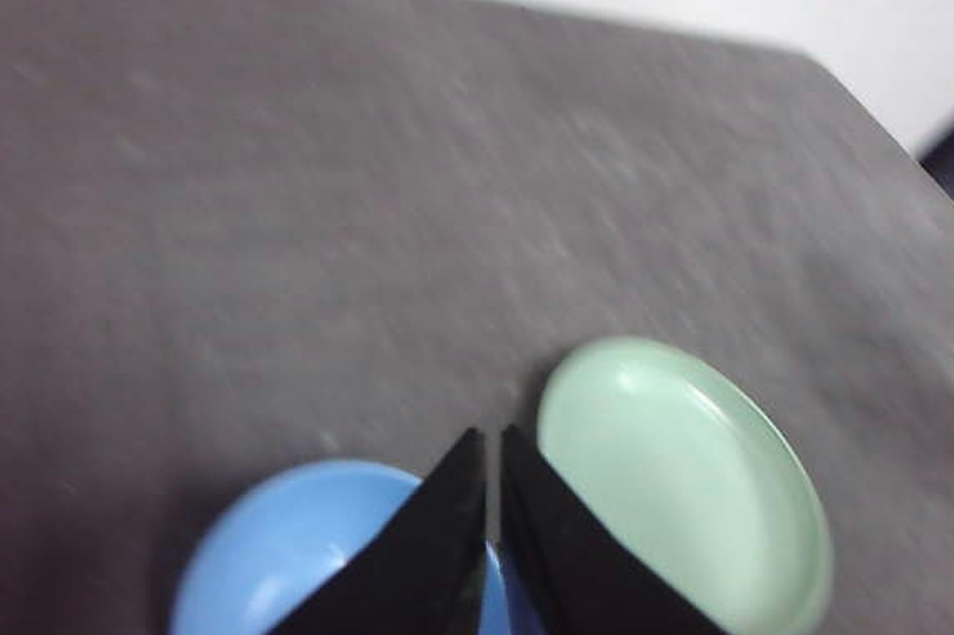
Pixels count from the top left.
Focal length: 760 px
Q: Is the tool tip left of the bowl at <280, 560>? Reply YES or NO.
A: NO
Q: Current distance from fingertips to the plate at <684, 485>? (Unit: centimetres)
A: 39.4cm
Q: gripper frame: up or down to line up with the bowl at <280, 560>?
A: down
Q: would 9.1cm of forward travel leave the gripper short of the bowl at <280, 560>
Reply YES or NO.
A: YES
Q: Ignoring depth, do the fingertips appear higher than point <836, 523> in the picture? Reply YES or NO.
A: YES
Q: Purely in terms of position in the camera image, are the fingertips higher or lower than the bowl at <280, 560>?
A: higher
